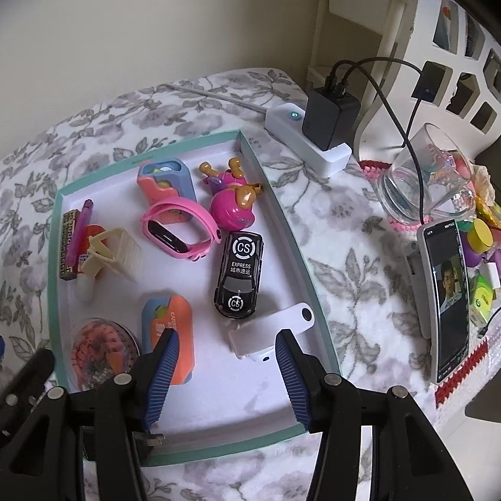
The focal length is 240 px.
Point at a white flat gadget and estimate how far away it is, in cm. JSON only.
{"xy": [267, 332], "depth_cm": 15.1}
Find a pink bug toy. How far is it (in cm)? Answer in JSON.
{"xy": [232, 204], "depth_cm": 18.8}
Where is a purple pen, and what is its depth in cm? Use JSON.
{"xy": [82, 227], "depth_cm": 21.0}
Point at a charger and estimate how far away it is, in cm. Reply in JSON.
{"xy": [313, 131], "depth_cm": 21.2}
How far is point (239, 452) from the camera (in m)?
0.135
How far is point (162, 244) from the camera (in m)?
0.196
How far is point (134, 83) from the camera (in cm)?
32.7
